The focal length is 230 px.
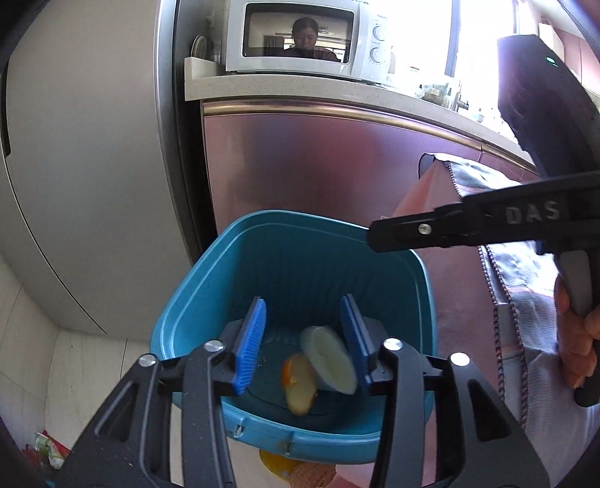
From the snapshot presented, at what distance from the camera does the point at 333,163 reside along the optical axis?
1.407 ft

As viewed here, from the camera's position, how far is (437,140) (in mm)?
416

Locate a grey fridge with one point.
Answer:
(94,169)

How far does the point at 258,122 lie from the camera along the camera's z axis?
1.161 ft

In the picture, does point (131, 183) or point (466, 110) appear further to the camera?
point (466, 110)

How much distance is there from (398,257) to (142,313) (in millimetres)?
639

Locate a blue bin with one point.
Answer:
(285, 220)

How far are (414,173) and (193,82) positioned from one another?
0.482 meters

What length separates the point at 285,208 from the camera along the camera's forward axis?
48.3cm

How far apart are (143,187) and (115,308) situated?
1.420 ft

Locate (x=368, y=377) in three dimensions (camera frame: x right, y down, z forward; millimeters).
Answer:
(22, 45, 66)

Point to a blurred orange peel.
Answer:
(300, 383)

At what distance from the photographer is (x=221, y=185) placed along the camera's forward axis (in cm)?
42.4

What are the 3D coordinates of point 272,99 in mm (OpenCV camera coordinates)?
(-51, -238, 331)

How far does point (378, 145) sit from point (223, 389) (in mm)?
461

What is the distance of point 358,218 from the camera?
53.1 cm

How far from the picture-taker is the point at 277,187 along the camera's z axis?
0.446 meters

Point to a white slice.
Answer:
[330, 360]

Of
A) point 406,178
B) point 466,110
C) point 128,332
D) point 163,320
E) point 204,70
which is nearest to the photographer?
point 163,320

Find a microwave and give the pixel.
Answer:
(300,38)

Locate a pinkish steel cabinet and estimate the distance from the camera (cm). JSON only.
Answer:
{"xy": [319, 158], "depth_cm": 41.7}

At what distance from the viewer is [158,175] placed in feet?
0.948

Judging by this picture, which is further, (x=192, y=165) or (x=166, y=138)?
(x=192, y=165)
